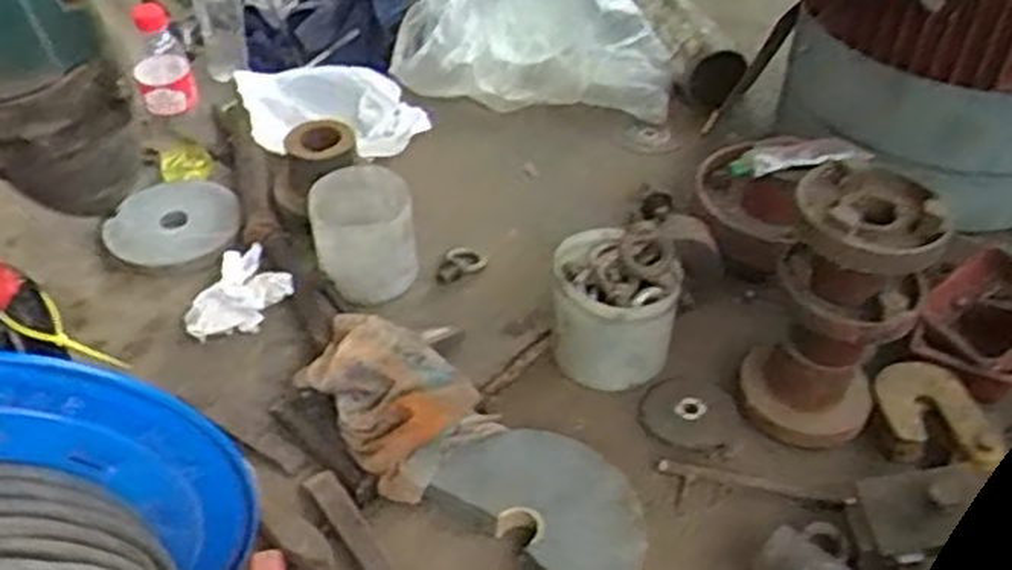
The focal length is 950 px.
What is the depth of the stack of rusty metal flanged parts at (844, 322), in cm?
81.2
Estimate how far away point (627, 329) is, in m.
0.844
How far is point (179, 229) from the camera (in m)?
1.049
